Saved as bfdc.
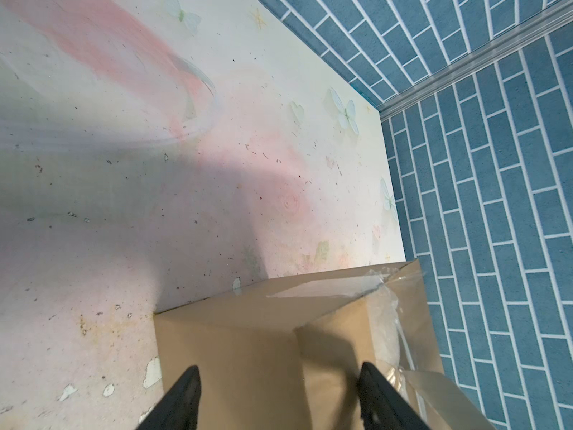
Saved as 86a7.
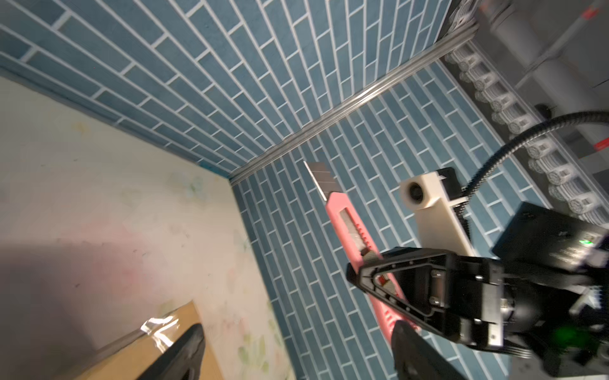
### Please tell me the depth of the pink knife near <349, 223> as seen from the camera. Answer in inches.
7.5 in

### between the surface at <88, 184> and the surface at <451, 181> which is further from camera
the surface at <88, 184>

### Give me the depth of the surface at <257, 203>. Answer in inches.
33.8 in

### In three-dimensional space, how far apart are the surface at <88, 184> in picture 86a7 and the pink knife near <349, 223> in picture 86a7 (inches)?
16.8 in

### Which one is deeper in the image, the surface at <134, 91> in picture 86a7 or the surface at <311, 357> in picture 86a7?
the surface at <311, 357> in picture 86a7

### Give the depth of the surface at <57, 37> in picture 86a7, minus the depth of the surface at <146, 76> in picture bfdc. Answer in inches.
3.6 in

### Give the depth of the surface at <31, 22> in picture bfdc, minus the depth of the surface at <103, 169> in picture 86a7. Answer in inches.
-7.9 in

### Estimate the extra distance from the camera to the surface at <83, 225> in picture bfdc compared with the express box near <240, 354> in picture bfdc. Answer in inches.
2.9 in

